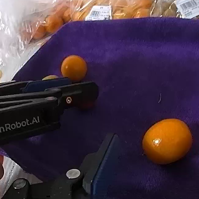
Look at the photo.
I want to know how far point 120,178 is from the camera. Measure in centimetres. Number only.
14.2
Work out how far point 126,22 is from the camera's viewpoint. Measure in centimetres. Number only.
23.7
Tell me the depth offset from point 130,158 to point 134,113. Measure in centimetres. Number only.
2.6
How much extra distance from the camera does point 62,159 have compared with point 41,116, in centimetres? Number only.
6.6
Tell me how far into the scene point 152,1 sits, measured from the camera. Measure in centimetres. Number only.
27.0
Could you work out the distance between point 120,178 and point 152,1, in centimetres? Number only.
26.3
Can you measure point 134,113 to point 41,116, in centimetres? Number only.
9.6
